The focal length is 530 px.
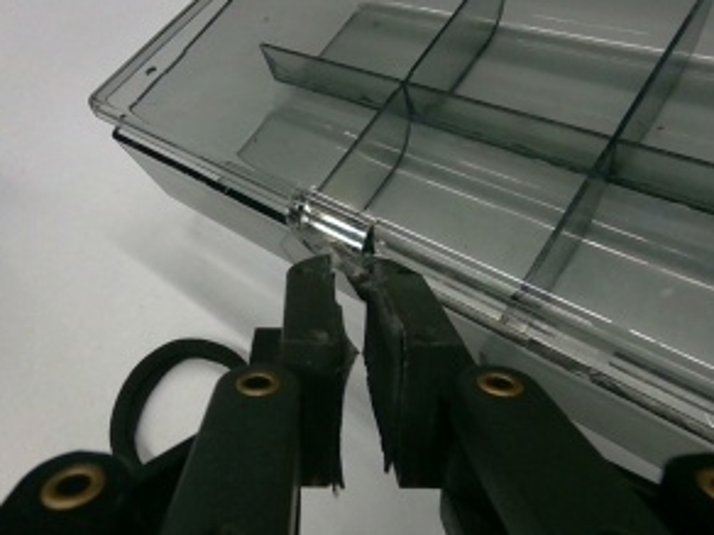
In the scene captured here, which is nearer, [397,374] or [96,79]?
[397,374]

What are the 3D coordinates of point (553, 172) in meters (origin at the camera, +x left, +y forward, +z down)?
(-0.057, 0.160, -0.028)

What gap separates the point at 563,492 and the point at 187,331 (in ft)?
0.449

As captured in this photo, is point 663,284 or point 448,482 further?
point 663,284

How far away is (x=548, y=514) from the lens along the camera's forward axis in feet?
0.163

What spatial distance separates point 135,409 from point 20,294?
0.083 m

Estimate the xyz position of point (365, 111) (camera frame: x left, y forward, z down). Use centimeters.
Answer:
(-0.3, 19.2, -5.6)

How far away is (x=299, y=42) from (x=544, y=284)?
130 mm

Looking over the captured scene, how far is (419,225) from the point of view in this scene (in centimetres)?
16.3

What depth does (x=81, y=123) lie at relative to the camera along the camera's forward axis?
0.786 ft

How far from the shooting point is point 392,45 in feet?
0.677

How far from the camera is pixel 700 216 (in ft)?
0.472

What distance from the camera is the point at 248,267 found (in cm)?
17.3

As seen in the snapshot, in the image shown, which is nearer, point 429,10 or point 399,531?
point 399,531

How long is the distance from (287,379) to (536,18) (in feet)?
0.576

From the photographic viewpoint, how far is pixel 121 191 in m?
0.208

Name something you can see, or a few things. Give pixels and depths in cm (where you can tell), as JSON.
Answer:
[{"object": "box", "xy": [519, 138], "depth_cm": 15.9}, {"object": "small clear clasp", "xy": [333, 228]}]

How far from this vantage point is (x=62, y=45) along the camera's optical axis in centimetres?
28.0
